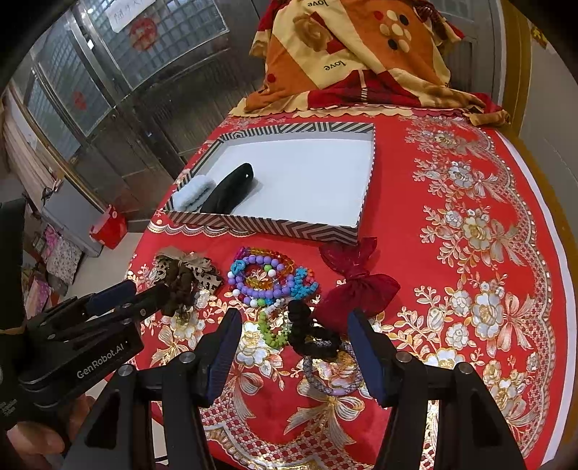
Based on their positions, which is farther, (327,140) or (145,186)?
(145,186)

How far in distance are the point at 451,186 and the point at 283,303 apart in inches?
11.47

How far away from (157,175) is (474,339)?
160.2 cm

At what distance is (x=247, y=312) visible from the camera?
0.811 ft

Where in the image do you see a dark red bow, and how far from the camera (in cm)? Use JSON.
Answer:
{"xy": [355, 283], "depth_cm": 21.2}

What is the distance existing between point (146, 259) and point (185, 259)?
132mm

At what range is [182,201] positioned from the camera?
33.3 centimetres

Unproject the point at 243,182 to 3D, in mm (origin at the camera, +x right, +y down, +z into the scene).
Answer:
(-73, -113, 320)

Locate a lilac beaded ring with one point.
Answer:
[330, 376]

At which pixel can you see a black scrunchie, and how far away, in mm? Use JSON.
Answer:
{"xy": [312, 334], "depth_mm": 198}

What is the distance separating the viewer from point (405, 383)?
0.061 meters

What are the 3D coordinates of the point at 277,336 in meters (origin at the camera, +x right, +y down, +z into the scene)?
(-0.014, 0.083, 0.221)

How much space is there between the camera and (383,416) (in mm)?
155

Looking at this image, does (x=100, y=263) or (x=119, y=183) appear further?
(x=100, y=263)

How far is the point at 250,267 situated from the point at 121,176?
179.7 cm

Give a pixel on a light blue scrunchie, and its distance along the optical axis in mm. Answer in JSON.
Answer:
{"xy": [192, 193], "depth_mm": 338}

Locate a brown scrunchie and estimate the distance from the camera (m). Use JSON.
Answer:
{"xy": [186, 276], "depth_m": 0.275}

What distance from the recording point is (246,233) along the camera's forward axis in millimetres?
307

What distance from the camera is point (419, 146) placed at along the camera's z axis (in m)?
0.312

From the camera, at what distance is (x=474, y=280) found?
7.44 inches

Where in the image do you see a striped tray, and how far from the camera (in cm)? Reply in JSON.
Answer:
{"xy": [263, 226], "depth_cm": 27.5}

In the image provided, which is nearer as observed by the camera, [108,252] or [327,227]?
[327,227]

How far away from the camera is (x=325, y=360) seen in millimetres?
199
